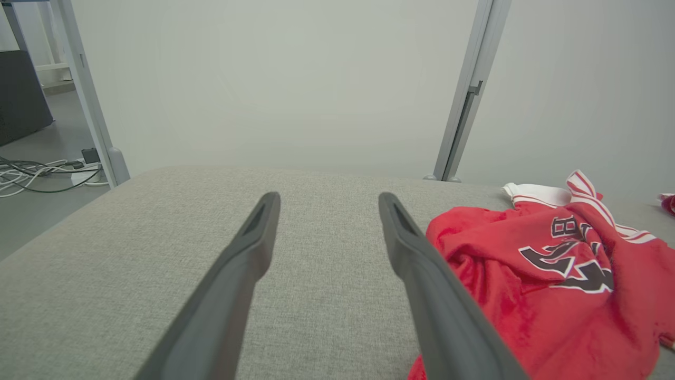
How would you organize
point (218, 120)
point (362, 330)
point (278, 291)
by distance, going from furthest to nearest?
point (218, 120)
point (278, 291)
point (362, 330)

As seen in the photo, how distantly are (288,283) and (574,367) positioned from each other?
215 millimetres

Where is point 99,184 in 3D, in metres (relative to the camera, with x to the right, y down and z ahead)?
(-0.988, 0.006, 1.041)

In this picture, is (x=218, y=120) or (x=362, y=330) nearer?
(x=362, y=330)

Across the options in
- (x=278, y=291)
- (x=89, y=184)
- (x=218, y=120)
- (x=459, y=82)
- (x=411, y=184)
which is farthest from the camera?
(x=89, y=184)

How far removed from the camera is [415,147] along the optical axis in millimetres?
697

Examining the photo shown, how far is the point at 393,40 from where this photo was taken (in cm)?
58.1

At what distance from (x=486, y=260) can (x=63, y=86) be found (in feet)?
12.146

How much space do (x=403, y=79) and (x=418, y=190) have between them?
342mm

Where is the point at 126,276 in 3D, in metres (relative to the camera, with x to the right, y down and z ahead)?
(-0.188, 0.084, 0.224)

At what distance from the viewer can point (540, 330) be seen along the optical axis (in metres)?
0.175

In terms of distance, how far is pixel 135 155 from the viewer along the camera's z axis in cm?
78.4

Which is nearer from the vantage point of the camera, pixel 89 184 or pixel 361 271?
pixel 361 271

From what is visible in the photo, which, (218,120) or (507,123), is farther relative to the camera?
(218,120)

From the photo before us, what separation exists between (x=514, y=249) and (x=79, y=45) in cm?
101.5

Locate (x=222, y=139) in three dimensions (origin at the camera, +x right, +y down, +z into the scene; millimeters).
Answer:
(-326, -125, 732)

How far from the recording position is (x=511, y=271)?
0.675 ft

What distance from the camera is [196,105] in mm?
692

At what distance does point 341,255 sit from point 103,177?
1.315m

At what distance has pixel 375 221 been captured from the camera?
12.20 inches

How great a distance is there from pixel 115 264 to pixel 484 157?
778 millimetres

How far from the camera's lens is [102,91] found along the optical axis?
69.1 cm

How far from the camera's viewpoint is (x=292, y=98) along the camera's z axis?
66.3 cm
